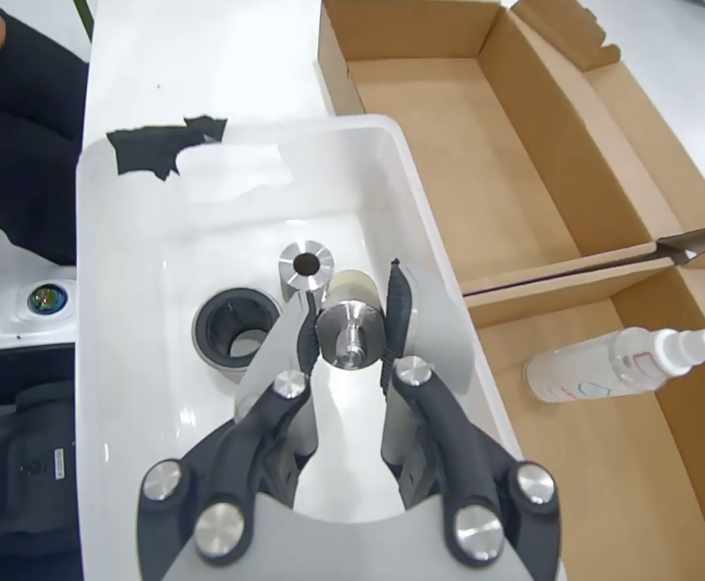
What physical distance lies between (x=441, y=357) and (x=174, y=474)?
70mm

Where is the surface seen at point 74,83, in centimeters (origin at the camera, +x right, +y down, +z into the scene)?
(-38.1, -28.3, 46.1)

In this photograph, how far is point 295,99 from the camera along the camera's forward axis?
363 millimetres

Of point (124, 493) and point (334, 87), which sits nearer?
point (124, 493)

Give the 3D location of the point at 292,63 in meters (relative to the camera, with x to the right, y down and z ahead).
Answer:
(-0.069, -0.254, 0.383)

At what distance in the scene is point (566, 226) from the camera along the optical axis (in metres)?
0.34

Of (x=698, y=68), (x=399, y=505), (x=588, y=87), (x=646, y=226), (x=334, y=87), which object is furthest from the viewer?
(x=698, y=68)

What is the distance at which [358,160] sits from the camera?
10.32 inches

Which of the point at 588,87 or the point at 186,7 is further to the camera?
the point at 588,87

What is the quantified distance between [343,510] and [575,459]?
0.603ft

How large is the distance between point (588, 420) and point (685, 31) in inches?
126.57

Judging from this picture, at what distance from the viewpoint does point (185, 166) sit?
227mm

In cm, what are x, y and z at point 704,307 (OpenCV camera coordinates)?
(28.0, 1.3, 25.1)

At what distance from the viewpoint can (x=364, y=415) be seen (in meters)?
0.25

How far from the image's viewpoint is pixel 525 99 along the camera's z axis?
363 millimetres

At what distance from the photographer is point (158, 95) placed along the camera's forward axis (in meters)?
0.34

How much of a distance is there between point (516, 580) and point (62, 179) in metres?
0.59

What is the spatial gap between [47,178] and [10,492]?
1.397ft

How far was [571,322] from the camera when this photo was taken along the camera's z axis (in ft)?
0.99

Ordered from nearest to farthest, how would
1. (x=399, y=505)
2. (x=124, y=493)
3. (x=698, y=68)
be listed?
(x=124, y=493)
(x=399, y=505)
(x=698, y=68)

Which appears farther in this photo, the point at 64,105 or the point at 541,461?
the point at 64,105

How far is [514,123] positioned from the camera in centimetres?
38.2

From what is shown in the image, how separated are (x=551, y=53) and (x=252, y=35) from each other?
35.0cm
